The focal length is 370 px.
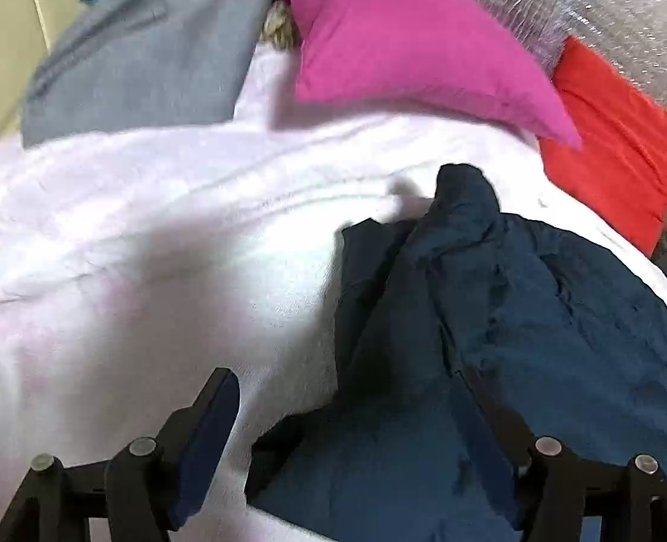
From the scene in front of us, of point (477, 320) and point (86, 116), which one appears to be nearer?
point (477, 320)

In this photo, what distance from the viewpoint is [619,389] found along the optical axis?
0.211 metres

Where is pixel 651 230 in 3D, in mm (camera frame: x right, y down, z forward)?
(707, -95, 587)

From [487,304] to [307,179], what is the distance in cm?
21.3

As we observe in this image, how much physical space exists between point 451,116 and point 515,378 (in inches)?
14.03

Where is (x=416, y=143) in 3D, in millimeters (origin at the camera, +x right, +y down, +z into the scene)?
(101, -157, 427)

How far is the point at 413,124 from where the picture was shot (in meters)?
0.429

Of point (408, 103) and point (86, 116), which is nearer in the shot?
point (86, 116)

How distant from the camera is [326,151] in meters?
0.399

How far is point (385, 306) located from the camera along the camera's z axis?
206mm

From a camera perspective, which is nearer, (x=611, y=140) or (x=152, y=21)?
(x=152, y=21)

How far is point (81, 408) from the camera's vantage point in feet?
0.582

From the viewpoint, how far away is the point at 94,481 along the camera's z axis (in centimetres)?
6.2

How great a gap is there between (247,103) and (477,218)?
331mm

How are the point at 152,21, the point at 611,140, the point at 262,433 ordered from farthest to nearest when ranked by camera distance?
the point at 611,140
the point at 152,21
the point at 262,433

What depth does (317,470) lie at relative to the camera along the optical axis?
5.72 inches

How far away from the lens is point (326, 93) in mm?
317

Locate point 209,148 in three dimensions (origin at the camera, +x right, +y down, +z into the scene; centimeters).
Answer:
(-13.2, -13.1, 36.0)

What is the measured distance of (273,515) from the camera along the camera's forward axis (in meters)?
0.129

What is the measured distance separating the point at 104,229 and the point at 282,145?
0.217m

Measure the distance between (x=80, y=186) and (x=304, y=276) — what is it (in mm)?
228

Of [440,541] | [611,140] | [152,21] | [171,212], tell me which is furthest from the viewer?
[611,140]

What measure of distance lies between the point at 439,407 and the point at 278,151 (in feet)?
1.020
